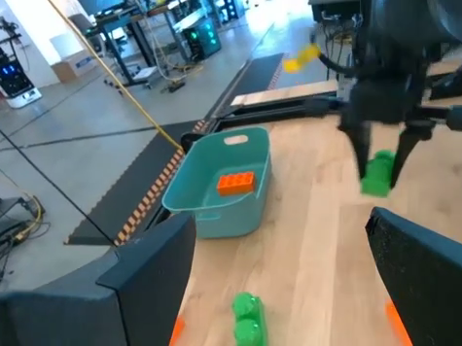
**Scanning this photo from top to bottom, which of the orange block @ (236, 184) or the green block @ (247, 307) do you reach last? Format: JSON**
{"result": "the green block"}

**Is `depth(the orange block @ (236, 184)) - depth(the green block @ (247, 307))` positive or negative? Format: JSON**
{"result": "positive"}

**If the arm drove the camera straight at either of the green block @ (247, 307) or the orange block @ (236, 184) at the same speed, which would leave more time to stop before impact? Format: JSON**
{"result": "the orange block"}

